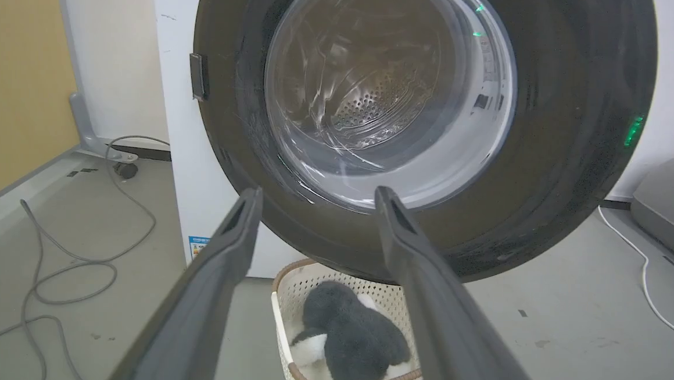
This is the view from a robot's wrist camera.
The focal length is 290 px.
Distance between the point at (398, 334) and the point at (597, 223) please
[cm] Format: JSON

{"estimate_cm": 119.1}

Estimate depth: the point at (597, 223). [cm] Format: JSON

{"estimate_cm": 118.8}

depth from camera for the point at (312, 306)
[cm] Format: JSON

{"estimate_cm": 55.6}

